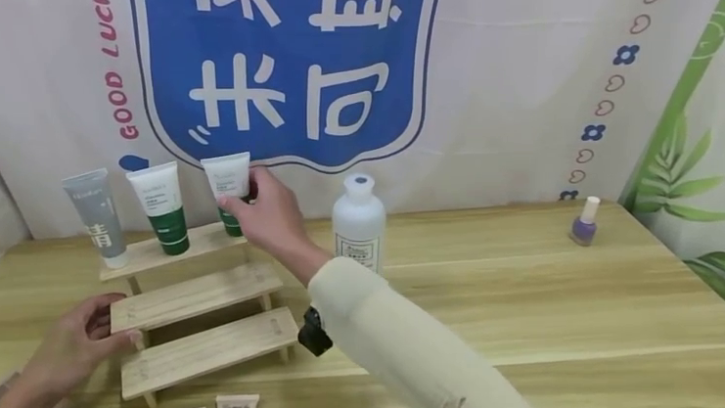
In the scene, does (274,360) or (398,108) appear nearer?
(274,360)

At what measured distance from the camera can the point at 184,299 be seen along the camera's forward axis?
0.542 meters

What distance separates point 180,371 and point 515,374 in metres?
0.365

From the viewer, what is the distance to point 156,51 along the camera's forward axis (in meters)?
0.554

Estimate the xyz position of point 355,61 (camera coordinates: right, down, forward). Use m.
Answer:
(-0.008, -0.204, 0.589)

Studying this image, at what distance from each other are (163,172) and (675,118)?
2.358 ft

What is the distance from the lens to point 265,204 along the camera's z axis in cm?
49.2

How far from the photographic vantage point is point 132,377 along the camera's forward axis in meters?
0.508

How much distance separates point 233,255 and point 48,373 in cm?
25.5

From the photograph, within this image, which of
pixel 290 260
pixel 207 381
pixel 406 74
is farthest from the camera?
pixel 406 74

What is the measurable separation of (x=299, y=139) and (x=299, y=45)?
15.7 cm

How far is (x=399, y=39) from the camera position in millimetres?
606

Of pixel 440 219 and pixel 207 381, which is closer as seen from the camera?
pixel 207 381

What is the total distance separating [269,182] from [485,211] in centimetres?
44.8

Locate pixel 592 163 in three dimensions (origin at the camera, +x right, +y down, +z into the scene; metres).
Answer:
(0.361, -0.075, 0.807)

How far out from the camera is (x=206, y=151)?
25.22 inches

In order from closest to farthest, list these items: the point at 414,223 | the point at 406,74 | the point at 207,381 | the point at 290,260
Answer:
the point at 290,260
the point at 207,381
the point at 406,74
the point at 414,223

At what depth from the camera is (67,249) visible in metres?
0.709

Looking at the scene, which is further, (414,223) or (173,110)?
(414,223)

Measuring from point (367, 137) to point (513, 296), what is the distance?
301mm

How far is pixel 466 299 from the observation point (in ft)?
2.196

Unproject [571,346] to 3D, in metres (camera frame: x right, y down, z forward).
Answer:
(0.233, 0.176, 0.605)

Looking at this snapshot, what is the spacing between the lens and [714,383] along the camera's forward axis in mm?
582
